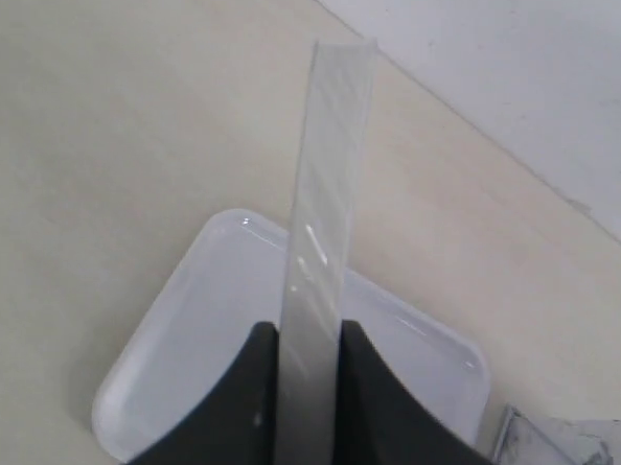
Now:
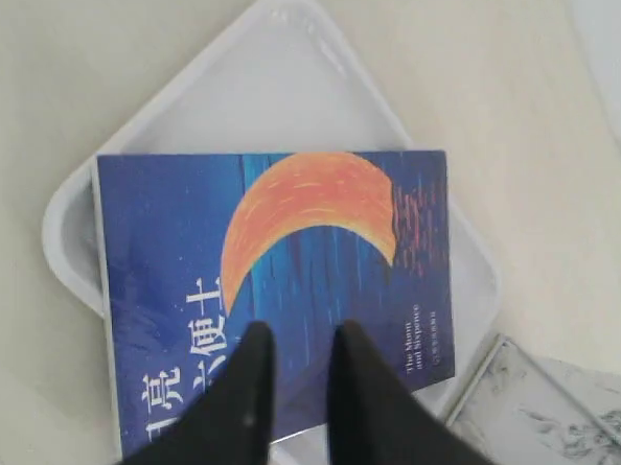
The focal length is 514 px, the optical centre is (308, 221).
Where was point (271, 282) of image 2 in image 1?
hidden
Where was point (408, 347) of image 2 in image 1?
hidden
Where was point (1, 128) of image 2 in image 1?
[57, 367]
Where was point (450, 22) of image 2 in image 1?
[367, 172]
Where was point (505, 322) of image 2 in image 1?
[511, 394]
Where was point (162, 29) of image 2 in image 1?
[147, 266]
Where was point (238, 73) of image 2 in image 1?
[207, 273]
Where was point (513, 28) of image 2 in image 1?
[428, 153]
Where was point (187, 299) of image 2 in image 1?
hidden
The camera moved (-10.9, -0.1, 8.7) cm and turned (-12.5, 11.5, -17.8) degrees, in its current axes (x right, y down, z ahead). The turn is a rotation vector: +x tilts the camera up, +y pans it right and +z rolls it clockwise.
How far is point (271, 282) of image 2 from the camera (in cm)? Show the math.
In image 1: hidden, so can't triangulate
Depth by eye: about 25.6 cm
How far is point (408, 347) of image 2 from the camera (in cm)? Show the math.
In image 1: hidden, so can't triangulate
Depth by eye: about 31.2 cm
